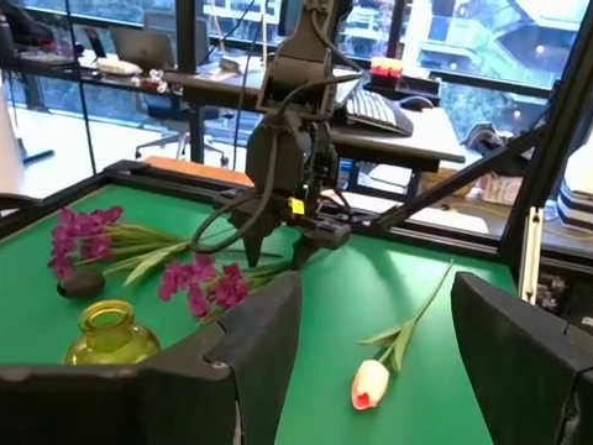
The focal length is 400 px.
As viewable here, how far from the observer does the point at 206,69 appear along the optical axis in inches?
45.10

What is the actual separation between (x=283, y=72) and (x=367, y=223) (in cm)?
32.6

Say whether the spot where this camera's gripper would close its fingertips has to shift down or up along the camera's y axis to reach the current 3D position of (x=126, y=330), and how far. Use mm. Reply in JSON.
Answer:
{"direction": "down", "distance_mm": 57}

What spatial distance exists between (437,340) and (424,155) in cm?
61.9

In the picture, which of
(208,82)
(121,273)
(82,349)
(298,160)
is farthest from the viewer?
(208,82)

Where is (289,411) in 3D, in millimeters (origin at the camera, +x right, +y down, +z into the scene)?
(-6, 178, 377)

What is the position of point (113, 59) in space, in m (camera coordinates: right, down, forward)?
(-1.001, -0.893, 2.305)

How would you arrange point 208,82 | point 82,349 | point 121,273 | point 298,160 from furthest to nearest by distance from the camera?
point 208,82 → point 121,273 → point 298,160 → point 82,349

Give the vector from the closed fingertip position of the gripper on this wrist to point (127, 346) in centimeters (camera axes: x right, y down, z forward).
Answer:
(-14.2, 6.9, 19.2)

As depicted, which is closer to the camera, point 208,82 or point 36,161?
point 208,82

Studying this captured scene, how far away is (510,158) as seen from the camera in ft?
1.89

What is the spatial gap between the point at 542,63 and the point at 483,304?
374.1 cm

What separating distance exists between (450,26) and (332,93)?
328.5 cm

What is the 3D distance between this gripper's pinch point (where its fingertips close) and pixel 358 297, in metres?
0.45

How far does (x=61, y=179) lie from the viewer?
2779 mm

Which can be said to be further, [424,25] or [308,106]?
[424,25]

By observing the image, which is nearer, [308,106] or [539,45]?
[308,106]

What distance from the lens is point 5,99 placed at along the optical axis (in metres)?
2.04

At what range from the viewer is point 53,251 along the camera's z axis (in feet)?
1.77

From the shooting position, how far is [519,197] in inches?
23.96

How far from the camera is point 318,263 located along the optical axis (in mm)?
605

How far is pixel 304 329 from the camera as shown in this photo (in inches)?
18.75

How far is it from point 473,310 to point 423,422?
0.34 meters

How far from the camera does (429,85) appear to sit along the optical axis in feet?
8.54

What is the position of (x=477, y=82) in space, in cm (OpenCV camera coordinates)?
(152.1, -117.9, 322.2)

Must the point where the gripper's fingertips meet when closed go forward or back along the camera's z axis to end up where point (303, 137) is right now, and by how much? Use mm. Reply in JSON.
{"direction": "forward", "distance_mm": 304}

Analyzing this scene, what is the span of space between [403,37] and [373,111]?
8.342ft
